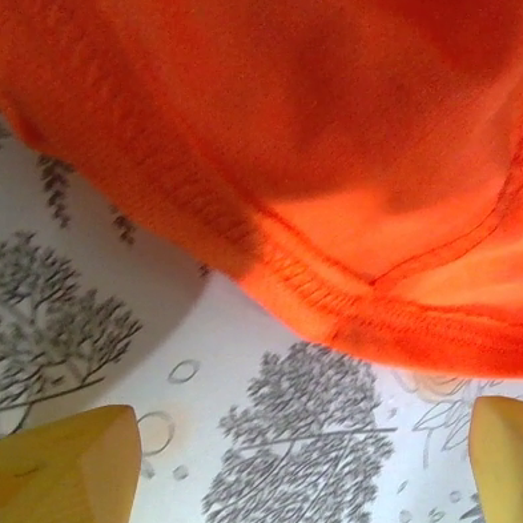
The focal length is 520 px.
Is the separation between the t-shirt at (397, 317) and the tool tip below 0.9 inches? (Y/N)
N
